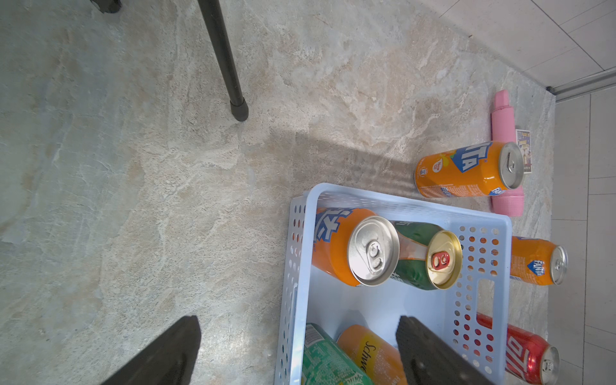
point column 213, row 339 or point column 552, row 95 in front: Point column 213, row 339
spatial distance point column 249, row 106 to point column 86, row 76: 14.4 cm
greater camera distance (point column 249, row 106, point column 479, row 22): Point column 479, row 22
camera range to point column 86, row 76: 19.2 cm
